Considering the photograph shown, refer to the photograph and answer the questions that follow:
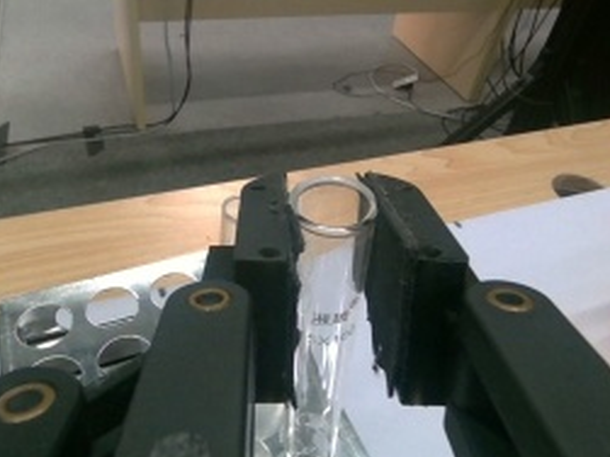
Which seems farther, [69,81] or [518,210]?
[69,81]

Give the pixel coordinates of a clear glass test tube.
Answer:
[329, 285]

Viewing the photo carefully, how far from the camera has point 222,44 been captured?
2.036m

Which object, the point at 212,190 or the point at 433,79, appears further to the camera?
the point at 433,79

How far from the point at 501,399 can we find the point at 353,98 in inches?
72.58

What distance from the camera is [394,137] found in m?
1.690

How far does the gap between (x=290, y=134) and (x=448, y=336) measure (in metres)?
1.576

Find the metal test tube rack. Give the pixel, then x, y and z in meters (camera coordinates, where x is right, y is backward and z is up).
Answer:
(74, 322), at (-0.082, -0.183, -0.033)

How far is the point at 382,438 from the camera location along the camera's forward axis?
24.7 centimetres

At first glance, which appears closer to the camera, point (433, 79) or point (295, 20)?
point (433, 79)

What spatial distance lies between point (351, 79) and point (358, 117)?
0.266 meters

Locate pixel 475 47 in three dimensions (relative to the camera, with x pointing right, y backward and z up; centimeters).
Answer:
(57.4, -180.6, 61.6)

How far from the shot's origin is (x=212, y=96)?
174.3cm

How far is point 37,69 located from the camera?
174.7 centimetres

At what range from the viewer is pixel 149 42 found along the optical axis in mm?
1585

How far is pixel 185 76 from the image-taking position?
1.782 meters

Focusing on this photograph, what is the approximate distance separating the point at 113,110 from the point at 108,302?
156.7 centimetres

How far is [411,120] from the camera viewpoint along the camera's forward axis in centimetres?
177.7

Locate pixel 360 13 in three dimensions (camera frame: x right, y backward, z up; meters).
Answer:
(0.164, -1.559, 0.641)
